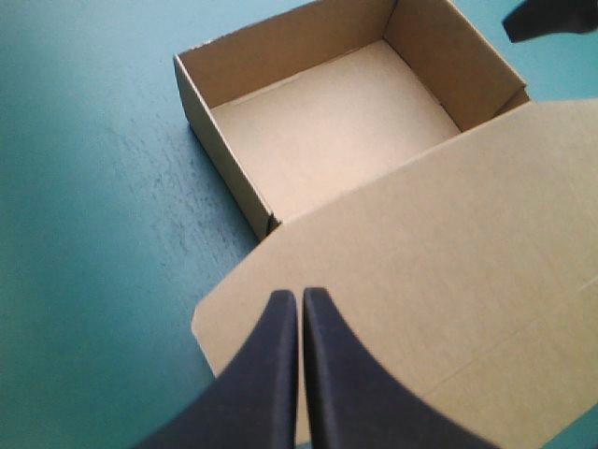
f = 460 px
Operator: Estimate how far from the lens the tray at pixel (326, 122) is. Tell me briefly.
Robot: The camera sees the tray at pixel (326, 122) at a depth of 53.8 centimeters.
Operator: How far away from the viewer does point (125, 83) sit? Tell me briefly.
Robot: The depth of point (125, 83) is 53.3 centimeters.
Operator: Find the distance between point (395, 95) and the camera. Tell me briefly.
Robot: Seen from the camera, point (395, 95) lies at a depth of 56.3 centimeters.
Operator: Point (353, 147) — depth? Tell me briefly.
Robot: The camera is separated from point (353, 147) by 52.6 centimeters.
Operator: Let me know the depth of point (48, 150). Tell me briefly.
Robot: Point (48, 150) lies at roughly 48.7 centimeters from the camera.
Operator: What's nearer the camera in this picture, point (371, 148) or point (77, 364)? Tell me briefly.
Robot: Looking at point (371, 148) and point (77, 364), the camera sits closer to point (77, 364).
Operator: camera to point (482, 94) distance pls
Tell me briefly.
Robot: Point (482, 94) has a depth from the camera of 49.6 centimeters.
